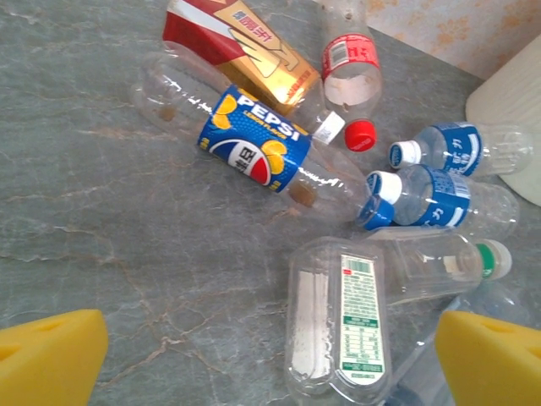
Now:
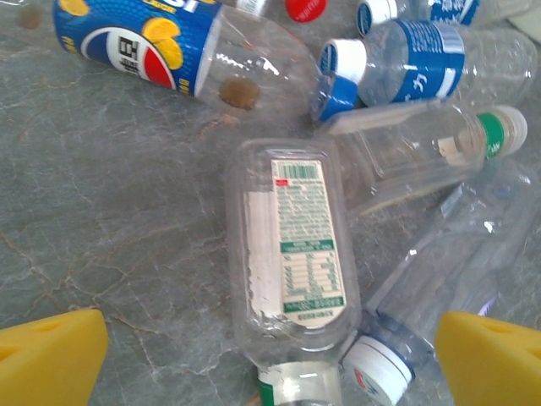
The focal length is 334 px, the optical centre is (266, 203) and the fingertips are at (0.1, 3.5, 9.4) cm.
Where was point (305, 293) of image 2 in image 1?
[357, 357]
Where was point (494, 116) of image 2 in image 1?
[488, 247]
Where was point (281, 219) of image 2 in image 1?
[344, 298]
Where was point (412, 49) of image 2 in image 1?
[435, 190]
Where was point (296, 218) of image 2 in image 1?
[354, 299]
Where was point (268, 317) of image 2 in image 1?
[329, 371]
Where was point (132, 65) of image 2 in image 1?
[244, 165]
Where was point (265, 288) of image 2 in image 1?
[329, 349]
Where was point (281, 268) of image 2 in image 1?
[342, 335]
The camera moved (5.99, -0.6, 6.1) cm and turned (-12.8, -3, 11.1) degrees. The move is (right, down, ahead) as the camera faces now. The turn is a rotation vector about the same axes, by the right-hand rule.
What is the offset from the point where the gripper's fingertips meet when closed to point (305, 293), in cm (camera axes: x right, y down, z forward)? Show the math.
Same point in image 1: (357, 357)
Lens distortion: small
Corrected for the turn = (357, 357) rotated by (12.8, 3, -11.1) degrees = (389, 256)
Shift in x = 389 - 305 = 84 px
Pixels from centre = 389 - 266 = 123 px
Depth = (focal length × move right - pixels from centre × move ahead) / shift = (334 × 5.99 - 123 × 6.1) / 84 = (2000.66 - 750.3) / 84 = 1250.36 / 84 = 14.9 cm
Right of the camera = (x - centre x) × depth / focal length = (305 - 266) × 14.9 / 334 = 1.7 cm
Down from the camera = (y - centre y) × depth / focal length = (293 - 203) × 14.9 / 334 = 4.0 cm
Offset = (right, down, depth) - fingertips = (1.7, 4.0, 14.9) - (0.1, 3.5, 9.4) = (1.6, 0.5, 5.5) cm
Between the fingers? no
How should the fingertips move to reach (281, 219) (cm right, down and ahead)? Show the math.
Same point in image 1: (344, 298)
Lens distortion: small
Corrected for the turn = (344, 298) rotated by (12.8, 3, -11.1) degrees = (369, 204)
Shift in x = 369 - 281 = 88 px
Pixels from centre = 369 - 266 = 103 px
Depth = (focal length × move right - pixels from centre × move ahead) / shift = (334 × 5.99 - 103 × 6.1) / 88 = (2000.66 - 628.3) / 88 = 1372.36 / 88 = 15.6 cm
Right of the camera = (x - centre x) × depth / focal length = (281 - 266) × 15.6 / 334 = 0.7 cm
Down from the camera = (y - centre y) × depth / focal length = (219 - 203) × 15.6 / 334 = 0.7 cm
Offset = (right, down, depth) - fingertips = (0.7, 0.7, 15.6) - (0.1, 3.5, 9.4) = (0.6, -2.8, 6.2) cm
Between the fingers? no
